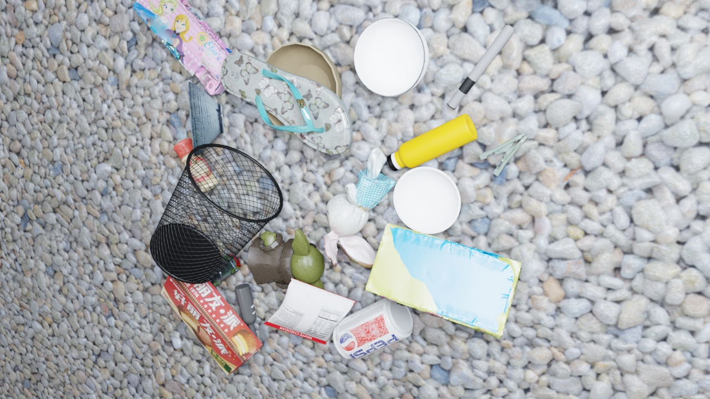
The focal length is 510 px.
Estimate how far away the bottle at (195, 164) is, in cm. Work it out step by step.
Edges: (180, 140), (212, 188)
Actual size ≈ 11.4 cm
Apparent size = √((212 - 180)² + (188 - 140)²) = 58 px
Depth = focal length × actual size / apparent size = 510 × 11.4 / 58 = 100.2 cm
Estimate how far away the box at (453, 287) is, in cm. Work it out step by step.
Edges: (375, 256), (512, 301)
Actual size ≈ 22.8 cm
Apparent size = √((512 - 375)² + (301 - 256)²) = 144 px
Depth = focal length × actual size / apparent size = 510 × 22.8 / 144 = 80.8 cm
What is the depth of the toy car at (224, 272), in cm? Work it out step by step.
Edges: (239, 259), (214, 286)
Actual size ≈ 7.6 cm
Apparent size = √((239 - 214)² + (286 - 259)²) = 37 px
Depth = focal length × actual size / apparent size = 510 × 7.6 / 37 = 104.8 cm
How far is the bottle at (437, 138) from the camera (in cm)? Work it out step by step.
Edges: (389, 165), (474, 124)
Actual size ≈ 14.9 cm
Apparent size = √((474 - 389)² + (165 - 124)²) = 94 px
Depth = focal length × actual size / apparent size = 510 × 14.9 / 94 = 80.8 cm
